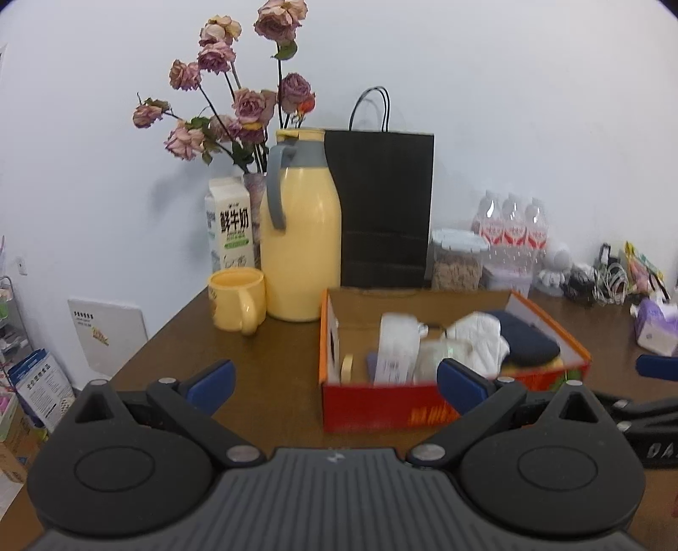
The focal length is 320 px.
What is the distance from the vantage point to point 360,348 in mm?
458

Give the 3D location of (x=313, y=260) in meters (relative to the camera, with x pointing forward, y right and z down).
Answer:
(0.499, -0.037, -0.037)

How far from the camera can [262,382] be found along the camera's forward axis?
1.236 ft

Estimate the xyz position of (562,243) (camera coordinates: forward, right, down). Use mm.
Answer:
(636, 559, -99)

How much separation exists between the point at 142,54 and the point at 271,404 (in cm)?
96.2

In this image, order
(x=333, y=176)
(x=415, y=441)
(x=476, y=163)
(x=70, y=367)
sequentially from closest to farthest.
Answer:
1. (x=415, y=441)
2. (x=333, y=176)
3. (x=476, y=163)
4. (x=70, y=367)

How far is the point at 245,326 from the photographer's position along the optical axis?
0.446 meters

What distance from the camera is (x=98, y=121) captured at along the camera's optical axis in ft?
2.187

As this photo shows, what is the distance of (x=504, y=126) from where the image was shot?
1.963 ft

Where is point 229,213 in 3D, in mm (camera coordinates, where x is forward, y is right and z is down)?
(557, -201, -131)

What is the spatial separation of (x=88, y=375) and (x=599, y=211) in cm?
196.8

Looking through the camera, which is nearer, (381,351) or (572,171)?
(381,351)

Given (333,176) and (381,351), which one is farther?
(333,176)

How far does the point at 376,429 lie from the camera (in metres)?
0.298

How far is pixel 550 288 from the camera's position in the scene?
668mm

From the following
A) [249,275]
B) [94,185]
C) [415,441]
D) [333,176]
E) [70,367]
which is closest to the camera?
[415,441]

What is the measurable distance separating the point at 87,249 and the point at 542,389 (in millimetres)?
1217

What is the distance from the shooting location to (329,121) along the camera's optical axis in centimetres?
64.3

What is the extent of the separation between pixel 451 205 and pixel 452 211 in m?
0.016

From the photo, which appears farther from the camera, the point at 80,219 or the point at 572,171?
the point at 80,219

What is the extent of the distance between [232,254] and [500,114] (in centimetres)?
67.4

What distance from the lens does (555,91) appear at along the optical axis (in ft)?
1.767

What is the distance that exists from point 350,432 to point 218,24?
0.644m
